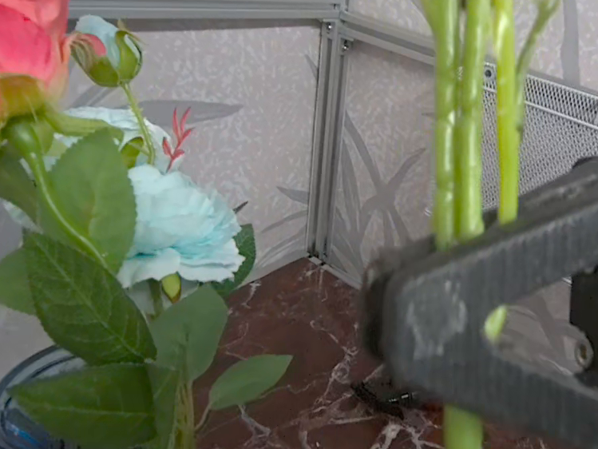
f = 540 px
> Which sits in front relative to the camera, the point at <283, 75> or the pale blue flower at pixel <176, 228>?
The pale blue flower at pixel <176, 228>
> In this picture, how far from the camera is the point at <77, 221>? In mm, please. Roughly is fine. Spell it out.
Two hundred twenty-seven millimetres
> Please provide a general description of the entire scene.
Flowers with green leaves, including pink and pale blue blooms, stand on the left, while a dark gripper on the right holds several green stems. Beneath them is a reddish-brown surface with white, marble-like veins. Behind them, metal framing meets at a corner in front of pale walls patterned with grey leaves.
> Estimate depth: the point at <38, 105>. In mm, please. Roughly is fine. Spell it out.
Two hundred fifteen millimetres
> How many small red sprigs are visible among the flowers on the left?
There is one small red sprig visible.
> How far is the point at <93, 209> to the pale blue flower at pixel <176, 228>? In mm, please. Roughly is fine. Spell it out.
Thirty-one millimetres
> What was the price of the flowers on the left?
The photo cannot show that.
